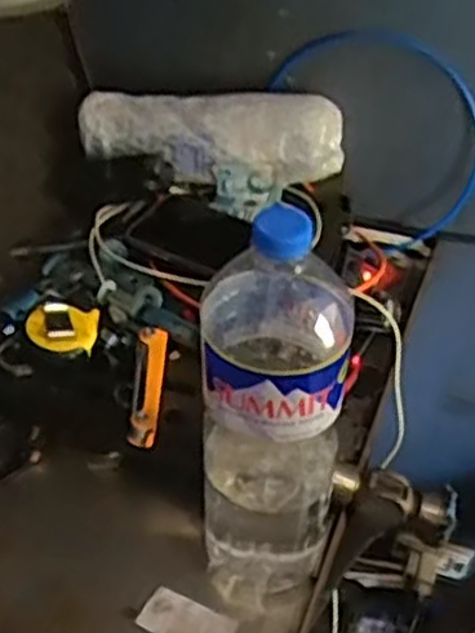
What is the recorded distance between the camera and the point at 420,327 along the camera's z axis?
1012mm

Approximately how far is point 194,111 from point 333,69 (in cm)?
14.9

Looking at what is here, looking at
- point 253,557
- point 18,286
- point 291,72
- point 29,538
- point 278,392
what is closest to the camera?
point 278,392

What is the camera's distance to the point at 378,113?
0.90 meters

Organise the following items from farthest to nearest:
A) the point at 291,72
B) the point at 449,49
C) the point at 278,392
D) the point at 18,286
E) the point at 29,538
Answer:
1. the point at 449,49
2. the point at 291,72
3. the point at 18,286
4. the point at 29,538
5. the point at 278,392

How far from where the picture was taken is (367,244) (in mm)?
895

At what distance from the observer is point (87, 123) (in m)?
0.85

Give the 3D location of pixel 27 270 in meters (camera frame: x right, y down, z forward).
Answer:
(-0.192, -0.041, 0.822)

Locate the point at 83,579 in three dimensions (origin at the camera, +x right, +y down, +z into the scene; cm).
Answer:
(-11.7, 19.9, 65.3)

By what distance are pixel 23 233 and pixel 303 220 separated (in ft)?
1.43

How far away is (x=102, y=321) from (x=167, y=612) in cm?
25.6

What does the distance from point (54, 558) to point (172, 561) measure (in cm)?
9.0

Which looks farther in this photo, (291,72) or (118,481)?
(291,72)

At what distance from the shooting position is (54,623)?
62.3cm

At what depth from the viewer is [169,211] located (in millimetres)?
933

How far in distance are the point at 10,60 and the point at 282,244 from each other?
0.46 metres

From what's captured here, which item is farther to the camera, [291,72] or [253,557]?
[291,72]

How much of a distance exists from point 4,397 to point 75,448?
0.235ft

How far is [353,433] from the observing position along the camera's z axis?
76.4 centimetres

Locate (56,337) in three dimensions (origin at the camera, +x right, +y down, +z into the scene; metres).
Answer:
(-0.146, 0.018, 0.717)

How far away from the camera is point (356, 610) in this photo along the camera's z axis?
1.23 m

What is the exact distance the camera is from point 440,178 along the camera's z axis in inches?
36.38

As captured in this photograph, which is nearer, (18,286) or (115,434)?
(115,434)
